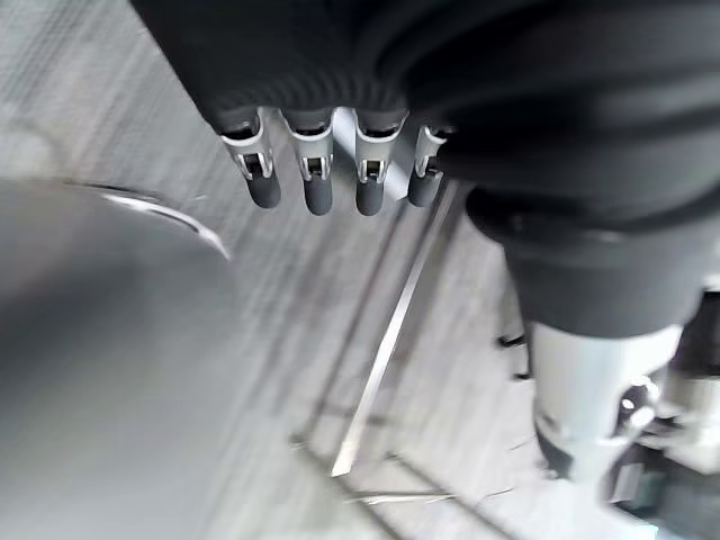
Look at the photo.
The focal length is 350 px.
From the camera's viewpoint, is the surface at (x=160, y=156) closer in than the surface at (x=212, y=56)?
Answer:
No
i need the depth for the surface at (x=536, y=196)
[inches] Number only.
Answer:
2.2
in the picture how much farther away the surface at (x=133, y=69) is than the surface at (x=543, y=203)
[inches] Number only.
Answer:
17.1
How far apart, point to point, are the surface at (x=543, y=203) and the surface at (x=633, y=430)? [inches] Number only.
Answer:
5.1
